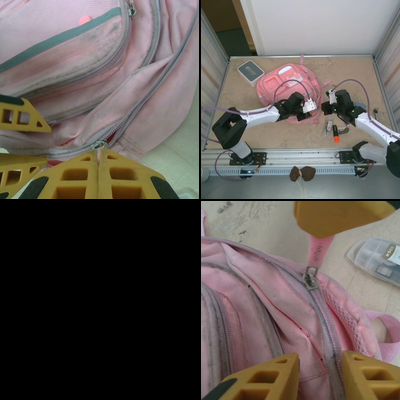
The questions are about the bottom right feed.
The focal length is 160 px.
<question>How far is the metal slider located at (x=310, y=277) in front of your fingers, counting only the gripper's forward direction? Use a full sentence.</question>
<answer>Along the gripper's pointing direction, the metal slider located at (x=310, y=277) lies ahead of the fingertips by 0.043 m.</answer>
<question>How far left/right must the TCP travel to sit in line with the metal slider located at (x=310, y=277)? Use a full sentence.</question>
<answer>Measured left/right from the fingertips, the metal slider located at (x=310, y=277) sits 0.006 m to the left.</answer>
<question>My hand camera: how far up or down to the metal slider located at (x=310, y=277) from my aim? Use a full sentence.</question>
<answer>In the wrist view, the vertical jog that puts the tool tip in line with the metal slider located at (x=310, y=277) is 0.035 m up.</answer>
